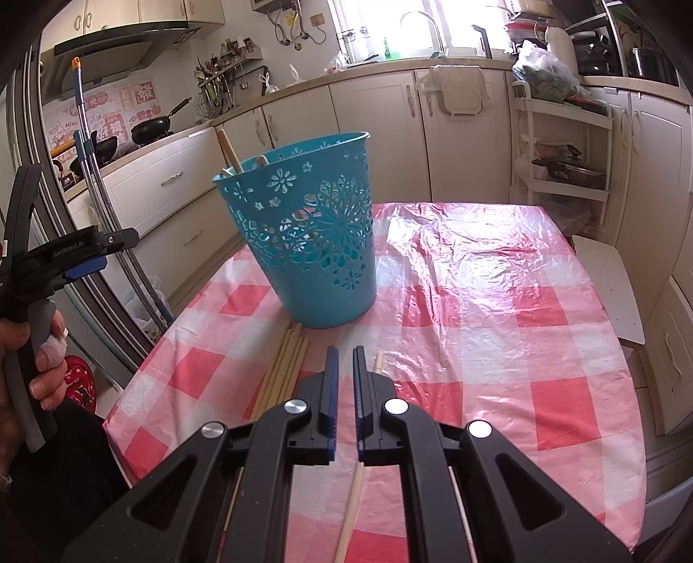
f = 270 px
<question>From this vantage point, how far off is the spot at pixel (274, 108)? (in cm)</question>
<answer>102.6 centimetres</answer>
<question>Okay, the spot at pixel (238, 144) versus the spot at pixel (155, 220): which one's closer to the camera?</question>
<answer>the spot at pixel (155, 220)</answer>
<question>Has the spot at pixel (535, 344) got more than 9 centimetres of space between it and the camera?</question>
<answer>yes</answer>
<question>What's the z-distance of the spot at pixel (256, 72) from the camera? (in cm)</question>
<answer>125.8 centimetres</answer>
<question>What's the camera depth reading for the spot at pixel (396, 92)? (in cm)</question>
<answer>84.6 centimetres</answer>
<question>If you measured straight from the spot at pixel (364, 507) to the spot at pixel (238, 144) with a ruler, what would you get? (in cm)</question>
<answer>153.1 centimetres</answer>
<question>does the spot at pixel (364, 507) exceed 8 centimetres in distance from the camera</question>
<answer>yes</answer>
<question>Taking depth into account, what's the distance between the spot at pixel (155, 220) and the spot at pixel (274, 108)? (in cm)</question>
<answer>76.1 centimetres</answer>
